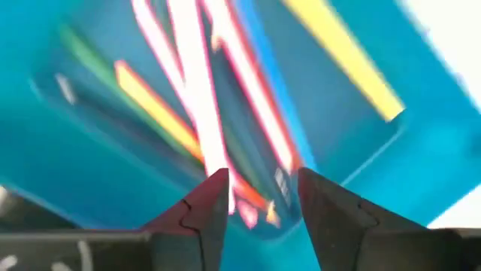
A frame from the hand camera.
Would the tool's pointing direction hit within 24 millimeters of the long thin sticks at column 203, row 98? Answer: No.
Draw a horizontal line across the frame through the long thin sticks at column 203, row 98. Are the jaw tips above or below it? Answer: Below.
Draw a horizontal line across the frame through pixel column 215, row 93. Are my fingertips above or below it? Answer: Below.
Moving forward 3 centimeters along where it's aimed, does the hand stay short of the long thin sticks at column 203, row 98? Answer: Yes.
